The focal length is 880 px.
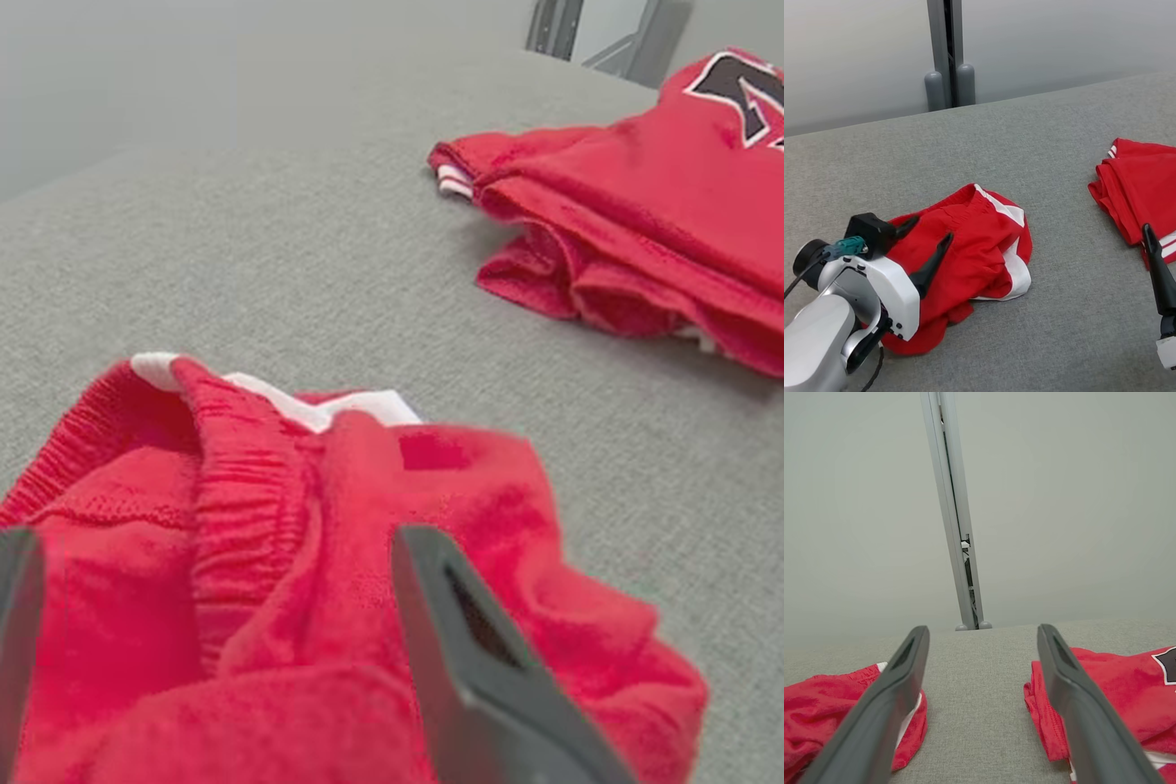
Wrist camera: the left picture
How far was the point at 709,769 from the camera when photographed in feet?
0.714

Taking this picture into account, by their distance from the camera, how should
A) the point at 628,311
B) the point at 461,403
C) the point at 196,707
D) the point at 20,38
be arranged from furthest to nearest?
the point at 20,38, the point at 628,311, the point at 461,403, the point at 196,707

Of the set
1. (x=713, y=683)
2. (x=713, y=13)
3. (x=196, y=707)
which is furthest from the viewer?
(x=713, y=13)

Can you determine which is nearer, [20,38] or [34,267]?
[34,267]

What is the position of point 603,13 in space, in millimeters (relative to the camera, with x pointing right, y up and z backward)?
(279, 508, -1273)

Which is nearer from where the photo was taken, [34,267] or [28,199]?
[34,267]

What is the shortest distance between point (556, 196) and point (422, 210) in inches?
2.88

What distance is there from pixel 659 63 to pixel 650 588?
3.405 ft

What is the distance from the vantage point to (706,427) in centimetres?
30.5

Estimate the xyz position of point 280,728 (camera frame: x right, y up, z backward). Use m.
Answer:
(-0.013, -0.042, -0.107)

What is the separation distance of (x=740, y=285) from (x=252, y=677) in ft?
0.829

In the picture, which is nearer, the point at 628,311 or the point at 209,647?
the point at 209,647

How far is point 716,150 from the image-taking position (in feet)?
1.246

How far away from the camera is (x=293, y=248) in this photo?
358 mm

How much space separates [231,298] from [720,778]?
0.214 metres

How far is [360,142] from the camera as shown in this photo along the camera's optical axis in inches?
17.67

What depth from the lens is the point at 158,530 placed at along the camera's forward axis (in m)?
0.154

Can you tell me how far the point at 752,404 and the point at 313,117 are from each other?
27.2 cm

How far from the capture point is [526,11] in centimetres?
119.0

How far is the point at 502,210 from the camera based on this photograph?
344 millimetres

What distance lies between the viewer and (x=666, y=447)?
0.966 ft

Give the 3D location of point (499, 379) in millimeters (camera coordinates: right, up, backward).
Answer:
(35, 4, -307)

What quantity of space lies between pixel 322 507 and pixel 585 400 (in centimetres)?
17.5
